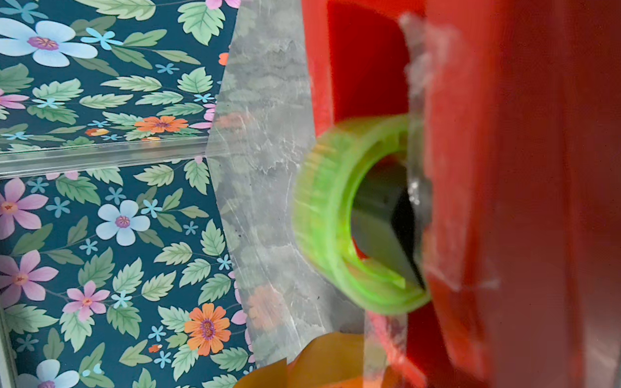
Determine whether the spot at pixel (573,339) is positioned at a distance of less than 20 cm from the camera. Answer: yes
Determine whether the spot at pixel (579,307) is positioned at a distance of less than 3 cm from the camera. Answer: no
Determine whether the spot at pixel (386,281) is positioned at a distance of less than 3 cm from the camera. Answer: no
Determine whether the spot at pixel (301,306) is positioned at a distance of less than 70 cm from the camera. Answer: yes
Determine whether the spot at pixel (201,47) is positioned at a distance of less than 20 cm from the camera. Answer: no
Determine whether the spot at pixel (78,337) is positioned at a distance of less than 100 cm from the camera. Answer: yes
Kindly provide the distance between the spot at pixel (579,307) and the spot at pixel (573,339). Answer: 0.8 cm
